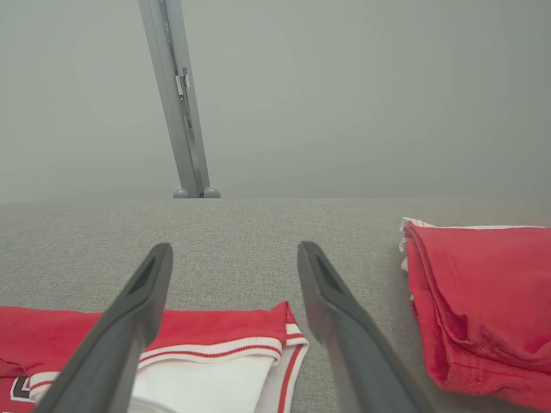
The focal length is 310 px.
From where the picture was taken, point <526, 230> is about 27.4 centimeters away.
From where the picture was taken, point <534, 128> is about 60.2 centimeters away.
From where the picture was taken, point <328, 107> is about 61.6 centimeters away.
